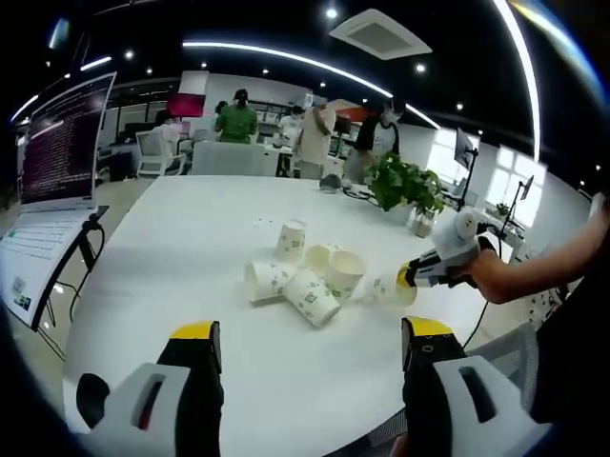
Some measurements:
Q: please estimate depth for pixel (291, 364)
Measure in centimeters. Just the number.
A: 24.6
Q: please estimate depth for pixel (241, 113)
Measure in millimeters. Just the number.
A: 1910
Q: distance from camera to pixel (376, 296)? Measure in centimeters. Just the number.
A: 38.2
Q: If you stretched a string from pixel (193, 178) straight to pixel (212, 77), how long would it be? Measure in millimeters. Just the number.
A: 4278
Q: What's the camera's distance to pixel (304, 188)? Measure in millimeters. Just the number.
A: 1111
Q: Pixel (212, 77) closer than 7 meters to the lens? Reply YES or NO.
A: YES
